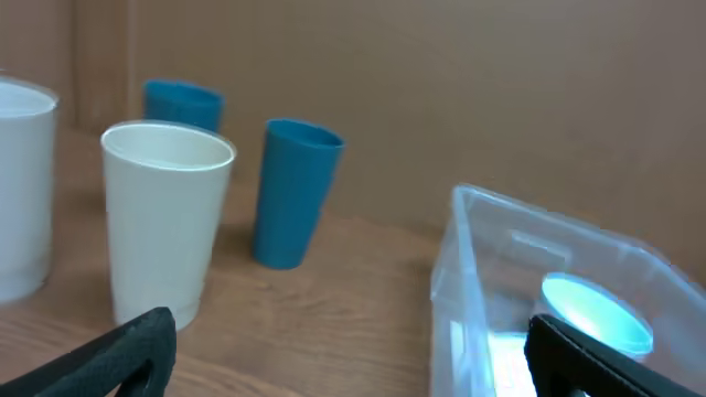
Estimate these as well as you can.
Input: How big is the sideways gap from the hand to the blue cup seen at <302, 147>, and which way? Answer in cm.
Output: 5.3 centimetres left.
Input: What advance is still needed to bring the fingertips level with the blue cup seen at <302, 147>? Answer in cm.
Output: 27.9 centimetres.
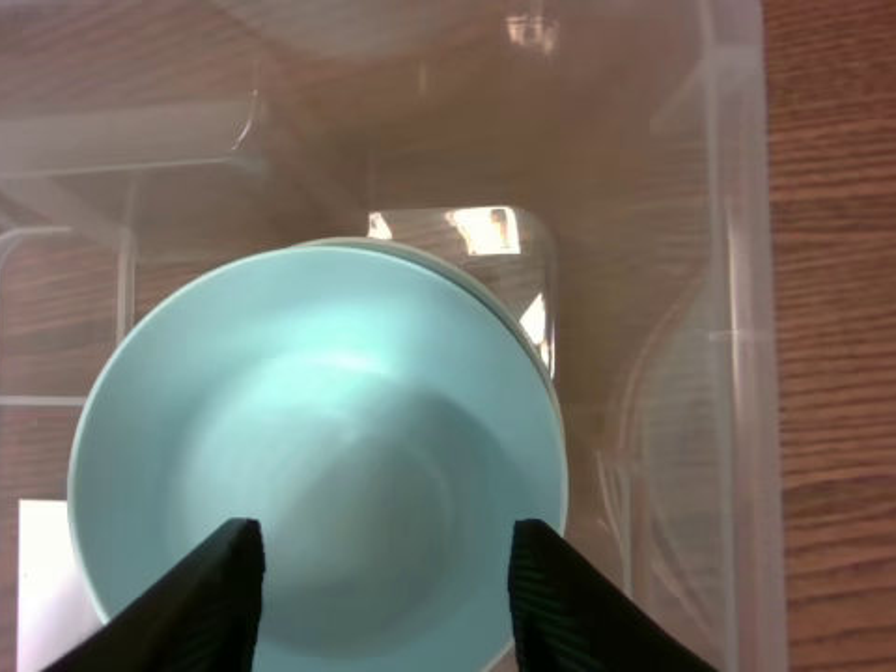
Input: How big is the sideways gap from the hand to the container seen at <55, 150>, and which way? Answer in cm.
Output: 14.7 centimetres left.
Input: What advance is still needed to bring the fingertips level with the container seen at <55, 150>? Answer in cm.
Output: 21.0 centimetres.
